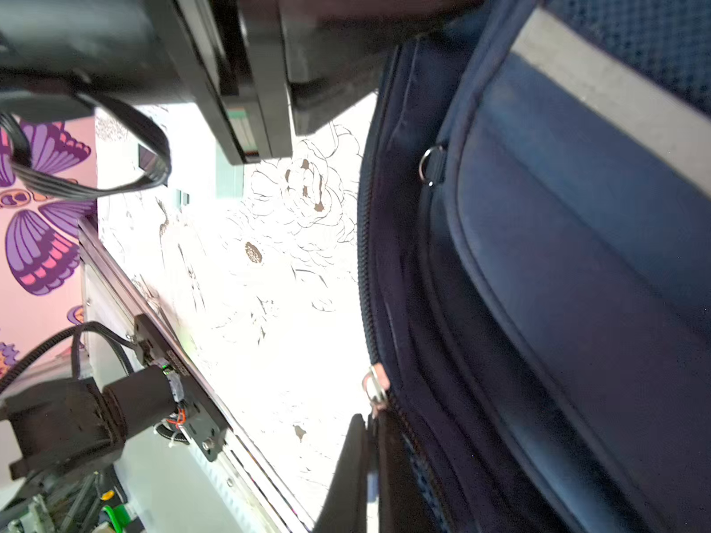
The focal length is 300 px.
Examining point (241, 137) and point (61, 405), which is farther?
point (61, 405)

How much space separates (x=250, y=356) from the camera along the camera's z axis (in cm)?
29.4

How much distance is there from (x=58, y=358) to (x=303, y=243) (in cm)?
63.7

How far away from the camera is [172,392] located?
1.204 feet

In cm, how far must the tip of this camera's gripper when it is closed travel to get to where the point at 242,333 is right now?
22.7

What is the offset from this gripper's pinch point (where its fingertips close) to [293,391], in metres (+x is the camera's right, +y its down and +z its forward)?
(-0.057, 0.053, 0.170)

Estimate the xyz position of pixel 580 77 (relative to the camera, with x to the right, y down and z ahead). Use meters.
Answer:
(0.049, -0.038, 0.061)

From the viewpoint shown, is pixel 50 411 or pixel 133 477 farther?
pixel 133 477

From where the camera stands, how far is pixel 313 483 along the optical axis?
0.28 metres

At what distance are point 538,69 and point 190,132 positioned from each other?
0.957 ft

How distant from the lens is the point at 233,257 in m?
0.28

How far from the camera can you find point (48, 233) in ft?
1.61

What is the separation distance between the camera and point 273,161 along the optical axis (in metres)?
0.22

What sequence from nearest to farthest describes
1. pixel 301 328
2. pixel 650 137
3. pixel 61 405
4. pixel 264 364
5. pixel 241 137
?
1. pixel 650 137
2. pixel 241 137
3. pixel 301 328
4. pixel 264 364
5. pixel 61 405

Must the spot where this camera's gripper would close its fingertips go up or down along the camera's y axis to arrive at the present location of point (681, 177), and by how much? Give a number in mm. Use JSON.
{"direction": "up", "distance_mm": 64}

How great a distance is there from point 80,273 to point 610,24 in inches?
28.84

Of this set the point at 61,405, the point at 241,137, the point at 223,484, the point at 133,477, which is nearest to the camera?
the point at 241,137

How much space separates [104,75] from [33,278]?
2.053ft

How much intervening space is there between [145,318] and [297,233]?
0.32m

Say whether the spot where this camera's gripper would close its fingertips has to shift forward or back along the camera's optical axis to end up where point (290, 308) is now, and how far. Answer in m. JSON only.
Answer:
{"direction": "forward", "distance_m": 0.150}

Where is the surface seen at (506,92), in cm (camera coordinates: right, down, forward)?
(3.8, -4.1, 7.3)

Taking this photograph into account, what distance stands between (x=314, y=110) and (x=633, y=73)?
7.8cm

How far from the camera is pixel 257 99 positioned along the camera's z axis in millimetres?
84

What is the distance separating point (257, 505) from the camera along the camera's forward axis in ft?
1.11

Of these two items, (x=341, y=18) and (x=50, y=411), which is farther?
(x=50, y=411)

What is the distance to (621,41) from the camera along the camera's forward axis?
5.6 centimetres

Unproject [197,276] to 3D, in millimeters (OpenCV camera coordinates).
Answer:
(-164, 9, 323)
